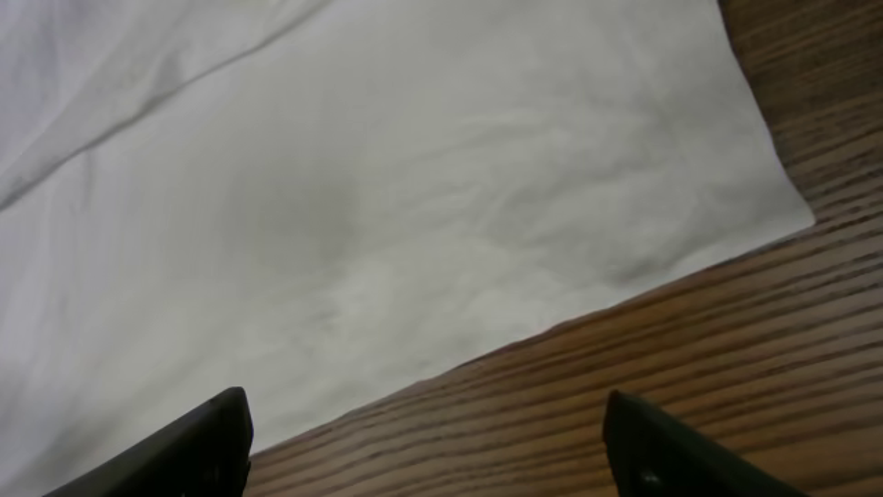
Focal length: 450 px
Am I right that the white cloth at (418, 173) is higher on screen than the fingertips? Yes.
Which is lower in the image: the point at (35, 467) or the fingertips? The point at (35, 467).
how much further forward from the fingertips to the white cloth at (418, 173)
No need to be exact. 9cm.
